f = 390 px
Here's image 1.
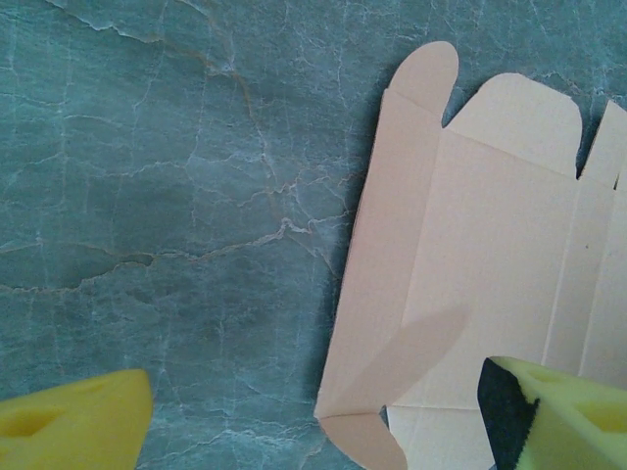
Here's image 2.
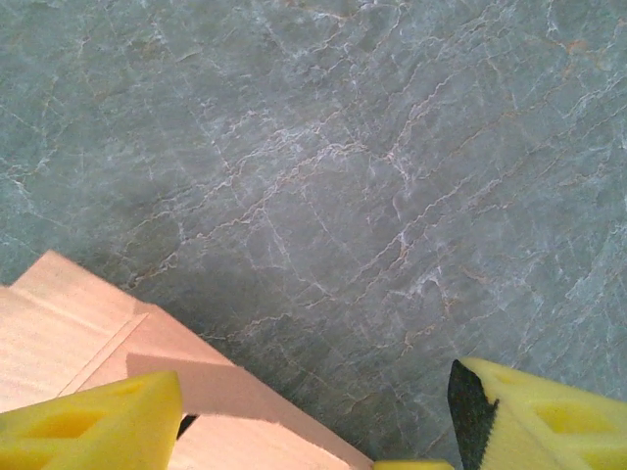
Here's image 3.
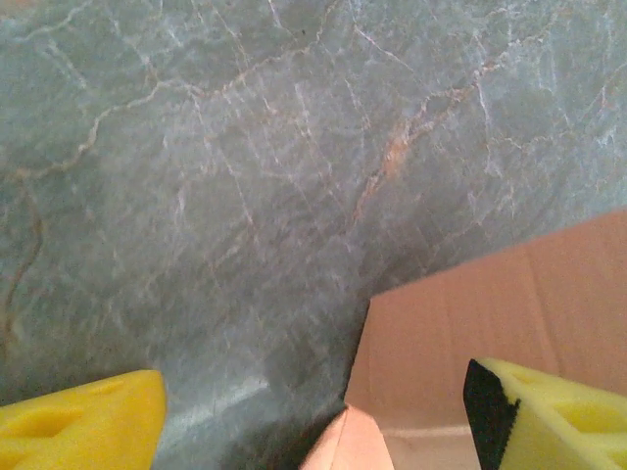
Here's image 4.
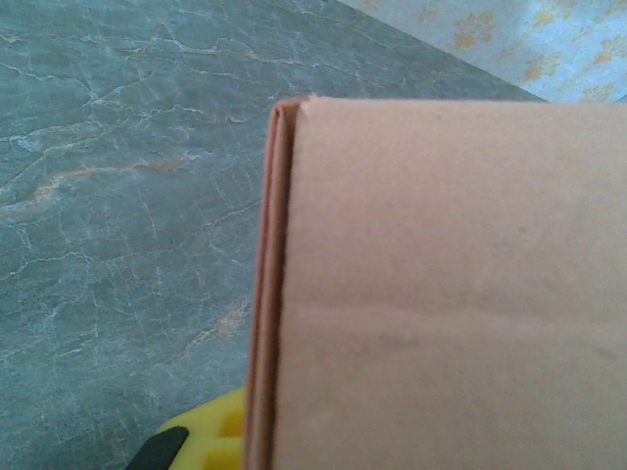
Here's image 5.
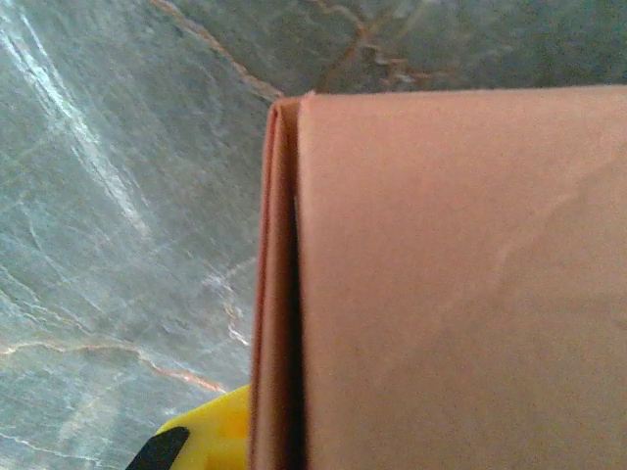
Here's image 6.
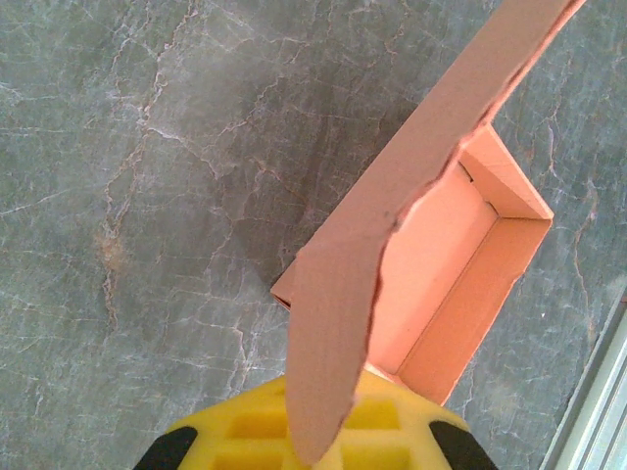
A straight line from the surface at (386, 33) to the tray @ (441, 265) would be 0.146m long.
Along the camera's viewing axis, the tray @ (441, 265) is 0.241m out.
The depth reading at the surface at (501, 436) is 0.292m.
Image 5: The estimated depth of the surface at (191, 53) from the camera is 0.066m.
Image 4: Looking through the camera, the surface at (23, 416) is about 0.152m away.
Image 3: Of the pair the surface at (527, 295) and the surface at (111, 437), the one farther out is the surface at (527, 295).
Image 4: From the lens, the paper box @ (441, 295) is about 0.038m away.
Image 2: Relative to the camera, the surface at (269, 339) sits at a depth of 0.191m.
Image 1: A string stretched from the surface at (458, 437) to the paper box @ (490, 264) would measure 0.094m.
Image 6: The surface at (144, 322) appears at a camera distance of 0.186m.
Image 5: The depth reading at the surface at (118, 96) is 0.070m.
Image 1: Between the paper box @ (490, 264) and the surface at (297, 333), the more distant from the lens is the paper box @ (490, 264).
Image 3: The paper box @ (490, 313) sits 0.104m from the camera.
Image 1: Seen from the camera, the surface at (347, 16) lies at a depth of 0.168m.
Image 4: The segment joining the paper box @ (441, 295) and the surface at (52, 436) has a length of 0.181m.
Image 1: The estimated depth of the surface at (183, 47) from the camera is 0.145m.
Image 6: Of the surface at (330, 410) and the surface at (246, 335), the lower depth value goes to the surface at (330, 410).
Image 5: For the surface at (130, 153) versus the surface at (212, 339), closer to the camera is the surface at (130, 153).
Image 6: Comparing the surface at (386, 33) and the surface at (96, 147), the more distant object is the surface at (386, 33).
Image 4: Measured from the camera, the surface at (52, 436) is 0.154m away.
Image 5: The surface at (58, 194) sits 0.082m from the camera.
